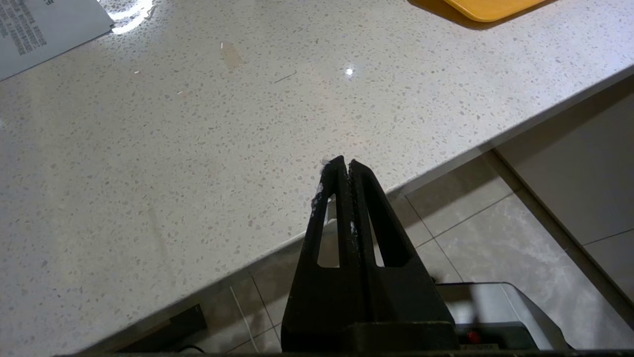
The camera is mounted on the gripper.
- What's the depth of pixel (547, 178) in this frame in millimetres? No need to be exact. Answer in JSON.
- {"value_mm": 1015}
- What's the camera depth reading for pixel (232, 318) in millimetres? No need to be exact. Answer in JSON.
- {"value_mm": 1045}
- Is distance camera to pixel (19, 212) smaller than 100 mm? Answer in JSON.
- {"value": false}
- In the actual world, pixel (35, 296) is how far from pixel (19, 212) in millimetres? No need to be exact. Answer in JSON.
- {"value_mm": 77}
